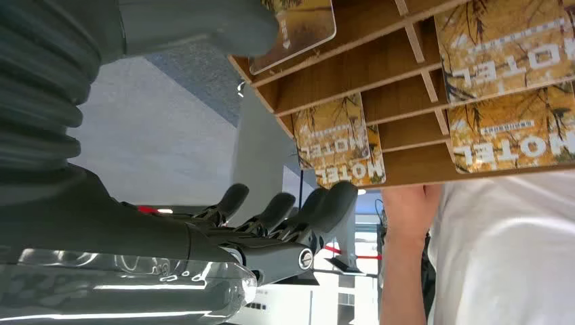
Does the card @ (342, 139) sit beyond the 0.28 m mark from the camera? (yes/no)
No.
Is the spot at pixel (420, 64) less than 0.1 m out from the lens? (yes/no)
No.
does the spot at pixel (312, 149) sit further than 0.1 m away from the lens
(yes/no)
Yes.
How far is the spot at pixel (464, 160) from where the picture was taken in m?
Estimated at 0.180 m.
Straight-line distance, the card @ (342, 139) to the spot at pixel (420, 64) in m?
About 0.066 m apart.
